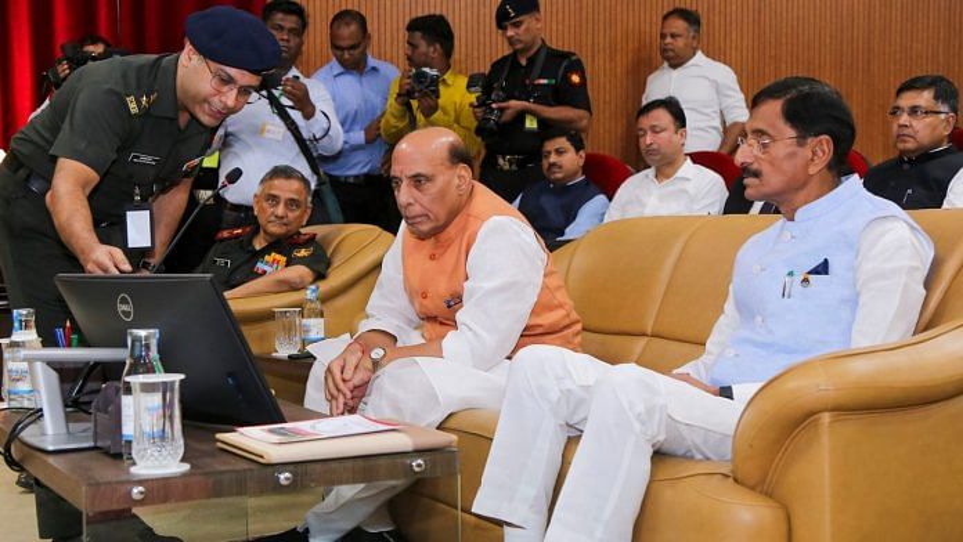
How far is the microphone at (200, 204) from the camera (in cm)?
243.6
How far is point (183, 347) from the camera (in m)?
2.00
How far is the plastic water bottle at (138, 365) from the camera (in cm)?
186.2
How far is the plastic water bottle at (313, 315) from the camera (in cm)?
413.9
